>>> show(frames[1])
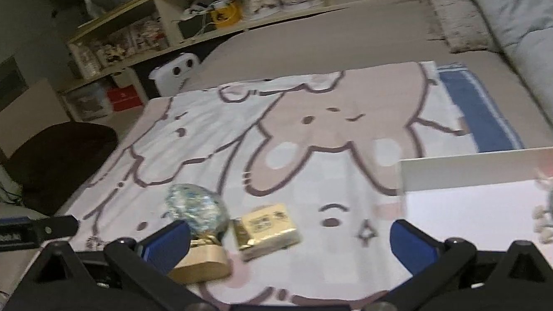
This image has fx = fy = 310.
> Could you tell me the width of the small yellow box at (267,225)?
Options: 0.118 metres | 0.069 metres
0.069 metres
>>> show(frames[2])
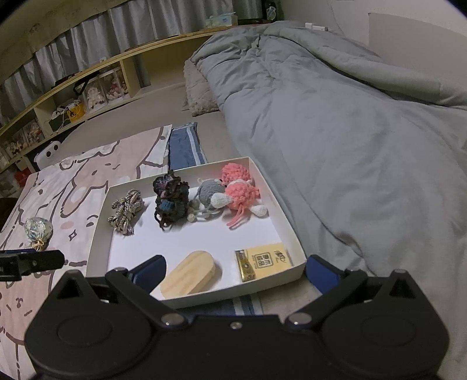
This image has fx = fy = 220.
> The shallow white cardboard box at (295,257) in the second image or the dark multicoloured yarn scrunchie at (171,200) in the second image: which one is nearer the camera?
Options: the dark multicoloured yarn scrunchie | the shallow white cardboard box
the shallow white cardboard box
